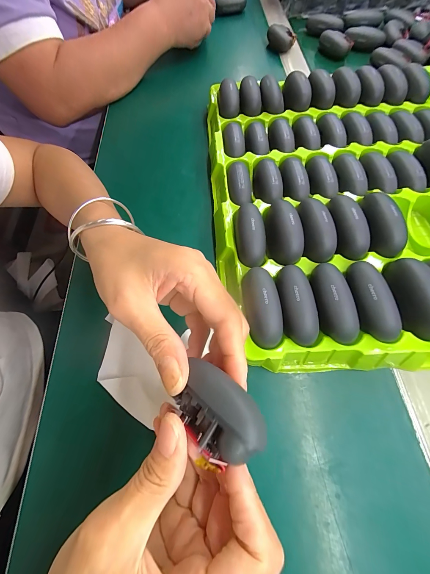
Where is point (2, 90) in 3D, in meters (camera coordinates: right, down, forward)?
(-0.393, -0.364, 0.418)

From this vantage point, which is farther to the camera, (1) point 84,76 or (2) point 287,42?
(2) point 287,42

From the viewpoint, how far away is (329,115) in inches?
12.56

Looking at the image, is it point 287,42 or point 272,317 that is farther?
point 287,42

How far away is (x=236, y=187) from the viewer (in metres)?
0.274

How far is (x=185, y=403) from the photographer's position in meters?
0.136

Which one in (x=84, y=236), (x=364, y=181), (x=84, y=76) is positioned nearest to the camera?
(x=84, y=236)

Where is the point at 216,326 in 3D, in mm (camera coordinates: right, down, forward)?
(0, 22, 151)

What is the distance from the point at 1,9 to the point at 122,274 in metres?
0.421

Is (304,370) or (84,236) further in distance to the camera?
(304,370)

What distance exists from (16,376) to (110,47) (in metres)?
0.502

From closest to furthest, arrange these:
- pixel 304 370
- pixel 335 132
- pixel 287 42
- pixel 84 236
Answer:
pixel 84 236 < pixel 304 370 < pixel 335 132 < pixel 287 42

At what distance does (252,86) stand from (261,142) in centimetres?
8.8

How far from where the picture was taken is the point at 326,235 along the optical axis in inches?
9.42

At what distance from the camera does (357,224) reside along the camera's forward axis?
0.778ft

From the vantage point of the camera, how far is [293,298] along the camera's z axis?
8.11 inches

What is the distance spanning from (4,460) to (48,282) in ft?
1.933

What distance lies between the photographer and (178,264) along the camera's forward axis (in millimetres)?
150

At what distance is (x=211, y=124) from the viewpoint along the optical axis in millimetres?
360

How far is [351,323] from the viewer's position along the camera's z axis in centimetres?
20.5

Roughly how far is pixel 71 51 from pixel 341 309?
1.607ft

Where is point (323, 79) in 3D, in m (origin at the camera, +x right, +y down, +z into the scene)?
(0.136, -0.268, 0.323)

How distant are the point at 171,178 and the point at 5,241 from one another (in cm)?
145.8
